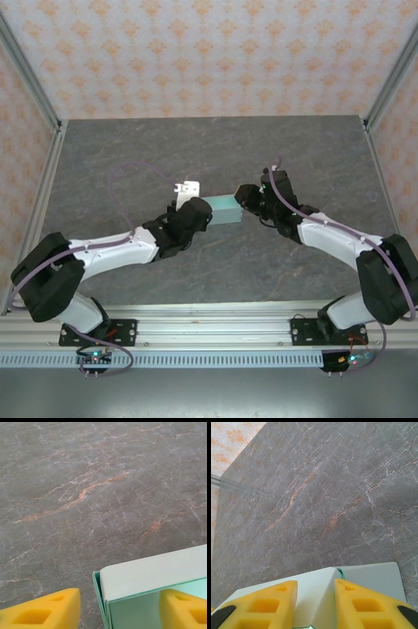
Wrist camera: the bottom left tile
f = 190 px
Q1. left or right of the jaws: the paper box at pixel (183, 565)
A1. right

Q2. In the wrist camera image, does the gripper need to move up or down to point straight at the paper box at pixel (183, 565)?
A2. up

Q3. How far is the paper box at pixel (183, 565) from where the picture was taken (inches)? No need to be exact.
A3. around 4 in

